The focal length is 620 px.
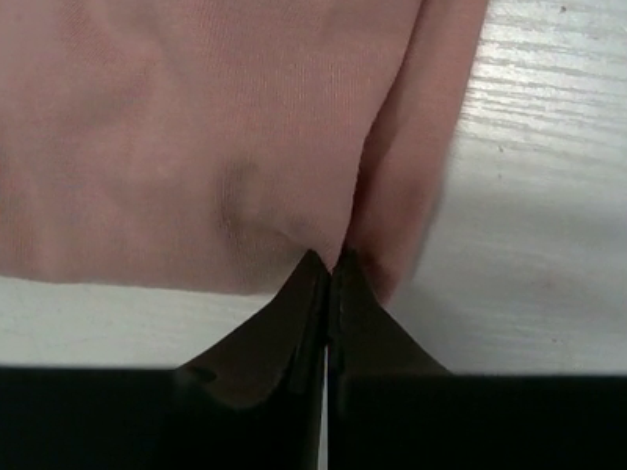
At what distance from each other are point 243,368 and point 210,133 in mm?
80

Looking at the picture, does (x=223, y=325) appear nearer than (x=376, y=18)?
No

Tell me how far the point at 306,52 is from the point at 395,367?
0.088 metres

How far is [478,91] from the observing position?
5.87 inches

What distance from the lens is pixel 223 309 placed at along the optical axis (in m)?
0.169

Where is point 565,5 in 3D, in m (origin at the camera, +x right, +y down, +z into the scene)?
(0.062, -0.056, 0.143)

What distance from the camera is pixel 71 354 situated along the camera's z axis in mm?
179

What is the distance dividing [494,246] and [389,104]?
4.5 cm

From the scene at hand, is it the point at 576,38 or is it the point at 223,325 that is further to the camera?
the point at 223,325

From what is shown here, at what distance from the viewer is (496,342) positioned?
155 mm

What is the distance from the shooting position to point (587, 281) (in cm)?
14.9

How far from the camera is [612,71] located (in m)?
0.142

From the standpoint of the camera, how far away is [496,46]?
0.147m

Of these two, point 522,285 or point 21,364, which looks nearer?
point 522,285

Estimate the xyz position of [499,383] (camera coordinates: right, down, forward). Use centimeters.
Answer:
(1.0, 0.8, 3.4)

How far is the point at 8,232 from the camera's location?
0.551 feet

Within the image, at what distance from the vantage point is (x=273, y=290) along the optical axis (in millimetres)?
164

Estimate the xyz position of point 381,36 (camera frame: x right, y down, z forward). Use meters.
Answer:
(0.016, -0.048, 0.144)

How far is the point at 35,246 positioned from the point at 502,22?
135mm

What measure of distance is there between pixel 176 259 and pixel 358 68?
66mm

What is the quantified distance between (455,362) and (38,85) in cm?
12.7
